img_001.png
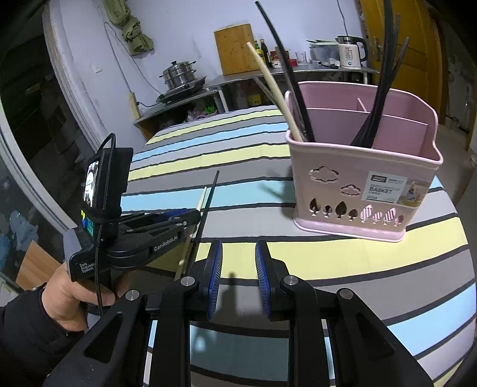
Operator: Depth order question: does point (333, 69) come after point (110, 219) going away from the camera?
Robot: yes
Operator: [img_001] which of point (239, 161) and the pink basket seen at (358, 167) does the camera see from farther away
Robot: point (239, 161)
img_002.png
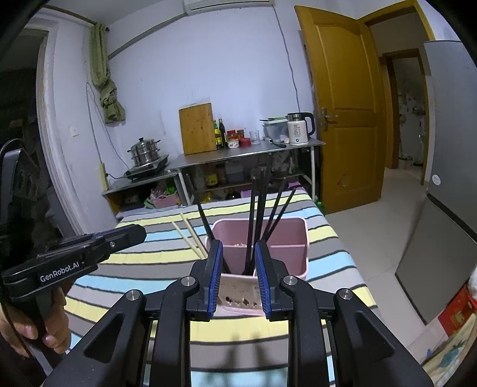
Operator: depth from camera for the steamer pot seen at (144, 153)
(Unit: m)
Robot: Estimated at 1.327 metres.
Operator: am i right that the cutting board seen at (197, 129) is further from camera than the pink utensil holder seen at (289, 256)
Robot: yes
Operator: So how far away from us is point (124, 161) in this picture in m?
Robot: Roughly 1.619 metres.
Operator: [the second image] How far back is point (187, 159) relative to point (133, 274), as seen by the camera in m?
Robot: By about 1.002 metres.
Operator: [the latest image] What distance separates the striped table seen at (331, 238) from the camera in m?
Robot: Close to 0.391 metres.
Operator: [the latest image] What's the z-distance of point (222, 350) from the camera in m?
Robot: The depth is 0.215 metres.
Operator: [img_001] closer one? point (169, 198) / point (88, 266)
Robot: It looks like point (88, 266) is nearer.
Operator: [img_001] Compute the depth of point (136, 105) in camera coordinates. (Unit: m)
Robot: Roughly 1.167 metres.
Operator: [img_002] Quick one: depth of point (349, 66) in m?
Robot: Approximately 1.015 metres.
